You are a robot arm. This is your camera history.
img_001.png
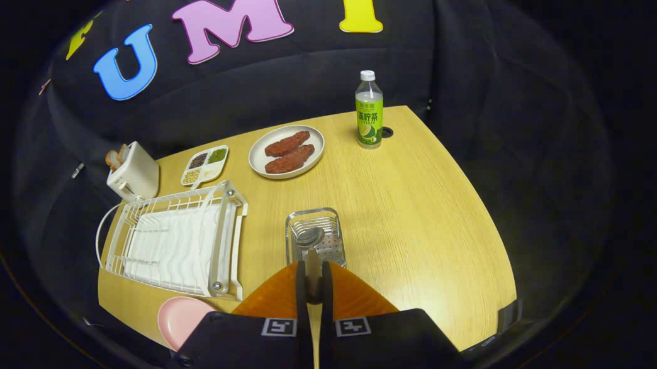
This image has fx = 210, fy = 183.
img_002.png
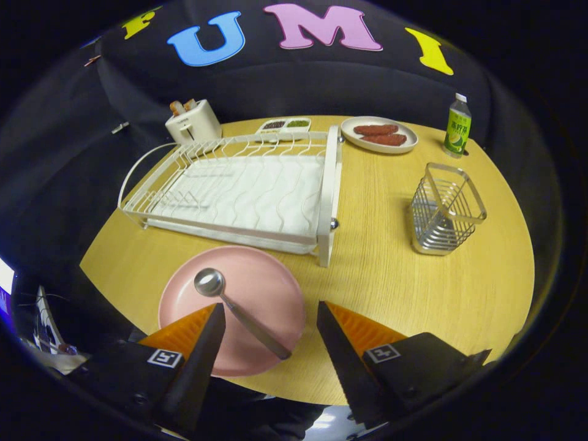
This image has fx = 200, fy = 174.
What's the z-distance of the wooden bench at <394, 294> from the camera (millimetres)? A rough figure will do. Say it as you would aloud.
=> Two hundred eight millimetres
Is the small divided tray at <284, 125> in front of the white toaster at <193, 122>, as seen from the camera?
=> No
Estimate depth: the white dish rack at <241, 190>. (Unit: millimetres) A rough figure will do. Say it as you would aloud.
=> Three hundred sixty-two millimetres
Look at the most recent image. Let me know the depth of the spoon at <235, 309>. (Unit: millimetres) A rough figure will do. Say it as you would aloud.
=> Two hundred twenty millimetres
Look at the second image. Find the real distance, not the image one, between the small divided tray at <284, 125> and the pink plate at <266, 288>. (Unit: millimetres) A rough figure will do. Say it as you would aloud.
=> Five hundred millimetres
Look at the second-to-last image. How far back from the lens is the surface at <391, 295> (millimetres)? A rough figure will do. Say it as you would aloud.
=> Two hundred sixty-one millimetres
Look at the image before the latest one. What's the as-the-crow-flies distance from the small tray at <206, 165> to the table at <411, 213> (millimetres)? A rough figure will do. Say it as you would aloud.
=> Five hundred thirty-five millimetres
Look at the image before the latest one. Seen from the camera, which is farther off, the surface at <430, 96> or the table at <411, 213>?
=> The surface at <430, 96>
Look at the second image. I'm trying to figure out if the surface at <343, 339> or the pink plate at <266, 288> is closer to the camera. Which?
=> The surface at <343, 339>
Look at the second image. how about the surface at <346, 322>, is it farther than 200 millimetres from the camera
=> No
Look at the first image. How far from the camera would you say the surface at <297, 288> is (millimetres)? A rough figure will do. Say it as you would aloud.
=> Ninety-nine millimetres
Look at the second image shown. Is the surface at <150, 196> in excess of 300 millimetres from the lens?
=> Yes
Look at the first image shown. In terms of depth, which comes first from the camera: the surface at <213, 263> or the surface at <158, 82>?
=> The surface at <213, 263>
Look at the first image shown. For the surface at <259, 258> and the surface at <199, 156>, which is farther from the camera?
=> The surface at <199, 156>
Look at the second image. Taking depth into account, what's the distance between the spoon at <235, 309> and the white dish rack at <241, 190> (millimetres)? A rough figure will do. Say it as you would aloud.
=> Two hundred forty-one millimetres
